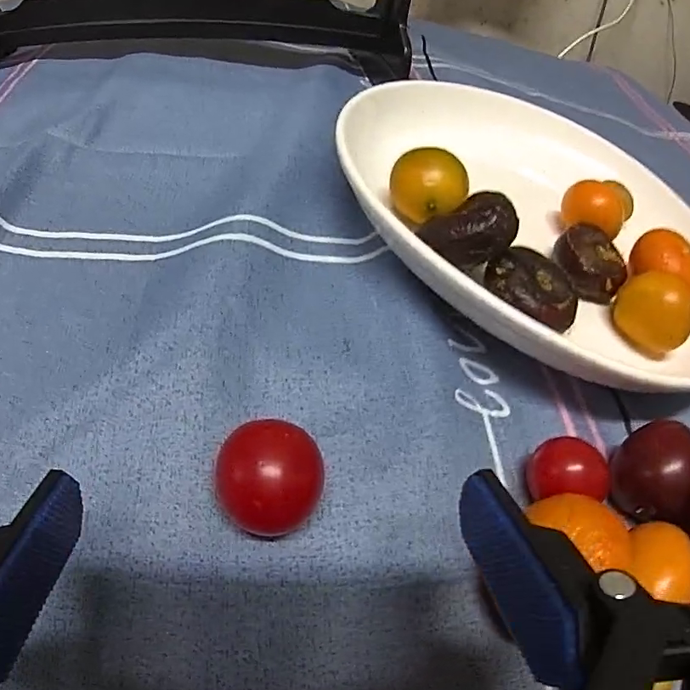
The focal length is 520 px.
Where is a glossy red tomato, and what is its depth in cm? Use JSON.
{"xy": [269, 467], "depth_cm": 13.3}
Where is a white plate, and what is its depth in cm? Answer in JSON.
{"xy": [515, 149], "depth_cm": 30.9}
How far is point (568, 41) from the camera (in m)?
0.90
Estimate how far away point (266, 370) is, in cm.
18.0
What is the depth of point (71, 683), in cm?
10.7
